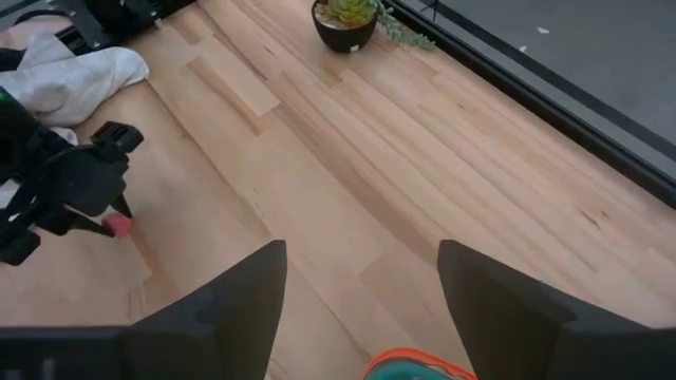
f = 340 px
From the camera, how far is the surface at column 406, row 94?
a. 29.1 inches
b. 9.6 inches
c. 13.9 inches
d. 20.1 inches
d
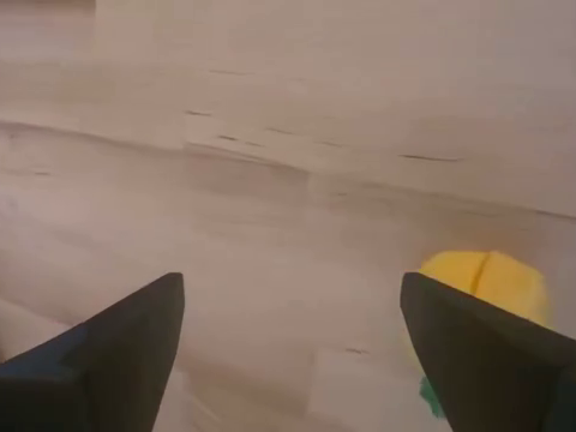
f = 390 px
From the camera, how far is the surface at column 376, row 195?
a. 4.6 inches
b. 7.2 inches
b
